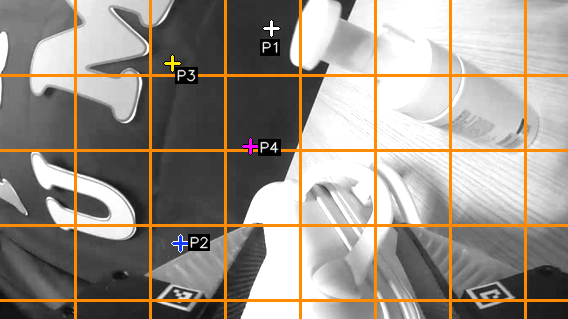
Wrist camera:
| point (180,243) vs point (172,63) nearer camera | point (172,63) |
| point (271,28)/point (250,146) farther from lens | point (250,146) |
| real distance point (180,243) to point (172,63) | 0.573 meters |
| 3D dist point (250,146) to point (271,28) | 0.316 meters |
